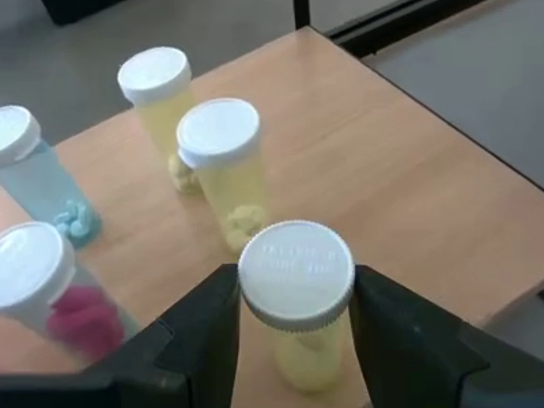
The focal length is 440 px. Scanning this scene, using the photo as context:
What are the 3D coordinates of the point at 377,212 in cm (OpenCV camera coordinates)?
(4.4, 0.4, 18.8)

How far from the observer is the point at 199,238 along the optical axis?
19.0cm

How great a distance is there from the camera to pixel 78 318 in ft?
0.422

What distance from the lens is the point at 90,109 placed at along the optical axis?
1.747m

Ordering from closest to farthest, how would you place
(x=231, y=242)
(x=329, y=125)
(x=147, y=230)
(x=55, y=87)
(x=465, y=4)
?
(x=231, y=242), (x=147, y=230), (x=329, y=125), (x=465, y=4), (x=55, y=87)

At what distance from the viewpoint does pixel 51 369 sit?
16.2 cm

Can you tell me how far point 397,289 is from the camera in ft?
0.300

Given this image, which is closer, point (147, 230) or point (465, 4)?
point (147, 230)

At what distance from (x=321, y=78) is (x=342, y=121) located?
0.036 metres

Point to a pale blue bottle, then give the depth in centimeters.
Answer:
(21, 163), 15.4 centimeters

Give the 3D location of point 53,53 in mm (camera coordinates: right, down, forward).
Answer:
(-1042, -718, 2057)

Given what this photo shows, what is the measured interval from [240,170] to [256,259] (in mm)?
46

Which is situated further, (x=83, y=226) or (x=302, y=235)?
(x=83, y=226)

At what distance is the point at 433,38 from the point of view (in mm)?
334

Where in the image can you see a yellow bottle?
(298, 303)

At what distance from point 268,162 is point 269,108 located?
0.127ft

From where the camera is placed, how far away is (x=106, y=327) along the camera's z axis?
0.466ft

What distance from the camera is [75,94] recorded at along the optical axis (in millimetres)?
1823

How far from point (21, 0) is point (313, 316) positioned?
298.3 centimetres
